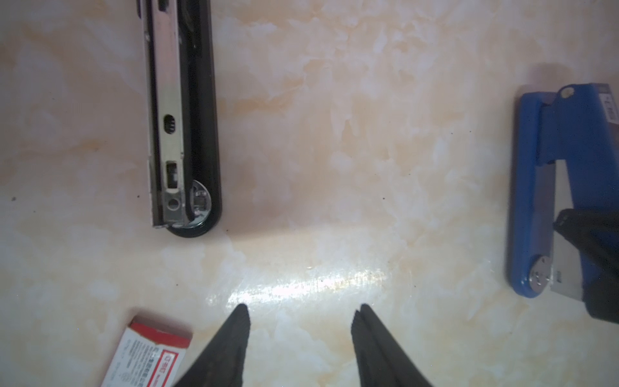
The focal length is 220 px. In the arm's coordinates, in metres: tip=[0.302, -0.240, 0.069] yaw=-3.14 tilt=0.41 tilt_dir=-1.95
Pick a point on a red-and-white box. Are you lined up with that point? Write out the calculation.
Red-and-white box: at (151, 350)
Going straight down, the gripper lands at: (286, 261)
Gap right in the picture ≈ -0.086 m
Gap up in the picture ≈ -0.044 m
Picture right, in the arm's axes = (cos(yaw), sin(yaw)) = (cos(-3.14), sin(-3.14)) = (-1.000, -0.002)
Picture up, in the arm's axes = (-sin(yaw), cos(yaw)) = (0.002, -1.000)
Move = gap right × picture right + gap up × picture up = -0.086 × (-1.000, -0.002) + (-0.044) × (0.002, -1.000) = (0.086, 0.044) m
New position = tip + move = (0.302, -0.240) + (0.086, 0.044) = (0.388, -0.196) m
Length of the move = √(0.086² + 0.044²) = 0.097 m
Lined up (within 0.02 m)? 0.097 ≥ 0.02, so no
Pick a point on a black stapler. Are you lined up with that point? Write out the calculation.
Black stapler: at (183, 157)
Going straight down, the gripper lands at: (286, 261)
Gap right in the picture ≈ -0.054 m
Gap up in the picture ≈ 0.066 m
Picture right, in the arm's axes = (cos(yaw), sin(yaw)) = (cos(-3.14), sin(-3.14)) = (-1.000, -0.002)
Picture up, in the arm's axes = (-sin(yaw), cos(yaw)) = (0.002, -1.000)
Move = gap right × picture right + gap up × picture up = -0.054 × (-1.000, -0.002) + 0.066 × (0.002, -1.000) = (0.054, -0.066) m
New position = tip + move = (0.302, -0.240) + (0.054, -0.066) = (0.356, -0.306) m
Length of the move = √(0.054² + (-0.066)²) = 0.085 m
Lined up (within 0.02 m)? 0.085 ≥ 0.02, so no
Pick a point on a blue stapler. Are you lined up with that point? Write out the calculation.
Blue stapler: at (553, 121)
Going straight down, the gripper lands at: (286, 261)
Gap right in the picture ≈ 0.182 m
Gap up in the picture ≈ 0.091 m
Picture right, in the arm's axes = (cos(yaw), sin(yaw)) = (cos(-3.14), sin(-3.14)) = (-1.000, -0.002)
Picture up, in the arm's axes = (-sin(yaw), cos(yaw)) = (0.002, -1.000)
Move = gap right × picture right + gap up × picture up = 0.182 × (-1.000, -0.002) + 0.091 × (0.002, -1.000) = (-0.182, -0.091) m
New position = tip + move = (0.302, -0.240) + (-0.182, -0.091) = (0.120, -0.331) m
Length of the move = √((-0.182)² + (-0.091)²) = 0.203 m
Lined up (within 0.02 m)? 0.203 ≥ 0.02, so no
